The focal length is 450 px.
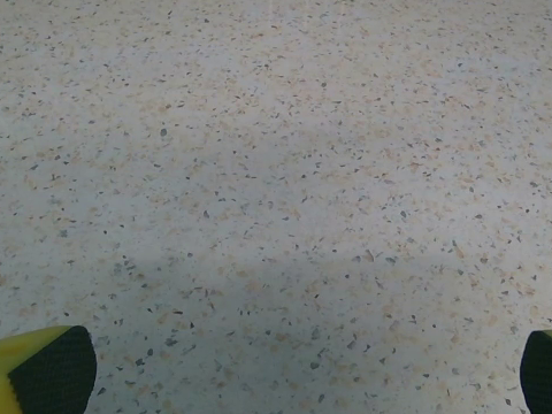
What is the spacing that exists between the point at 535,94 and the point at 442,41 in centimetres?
6.9

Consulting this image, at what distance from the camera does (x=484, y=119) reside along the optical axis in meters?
0.24

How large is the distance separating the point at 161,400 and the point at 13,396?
0.09m

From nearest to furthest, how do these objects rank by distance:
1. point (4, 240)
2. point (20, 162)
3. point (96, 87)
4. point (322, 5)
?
point (4, 240)
point (20, 162)
point (96, 87)
point (322, 5)

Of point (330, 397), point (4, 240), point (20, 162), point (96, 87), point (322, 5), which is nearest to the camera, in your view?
point (330, 397)

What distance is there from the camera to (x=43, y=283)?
0.18 meters

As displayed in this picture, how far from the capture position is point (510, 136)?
237mm

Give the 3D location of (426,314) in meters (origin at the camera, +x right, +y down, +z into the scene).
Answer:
(0.060, 0.043, 0.176)

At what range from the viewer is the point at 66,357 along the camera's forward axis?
0.287ft

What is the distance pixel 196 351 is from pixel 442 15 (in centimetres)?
27.9

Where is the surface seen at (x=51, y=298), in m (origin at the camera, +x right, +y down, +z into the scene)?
(-0.087, 0.035, 0.178)

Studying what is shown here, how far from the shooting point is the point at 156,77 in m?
0.26

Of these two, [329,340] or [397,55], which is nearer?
[329,340]

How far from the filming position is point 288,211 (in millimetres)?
205

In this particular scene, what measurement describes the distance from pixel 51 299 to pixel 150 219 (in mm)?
49

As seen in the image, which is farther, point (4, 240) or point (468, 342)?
point (4, 240)

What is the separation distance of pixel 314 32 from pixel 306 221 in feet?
0.50

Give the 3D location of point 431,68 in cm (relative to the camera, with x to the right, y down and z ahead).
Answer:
(9.7, -8.7, 27.1)

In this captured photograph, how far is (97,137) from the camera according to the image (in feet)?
0.75

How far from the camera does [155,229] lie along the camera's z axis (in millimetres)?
197

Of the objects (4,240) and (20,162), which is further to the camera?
(20,162)

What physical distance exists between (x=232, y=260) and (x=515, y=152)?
15.9 centimetres

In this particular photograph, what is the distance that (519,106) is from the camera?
0.25 m
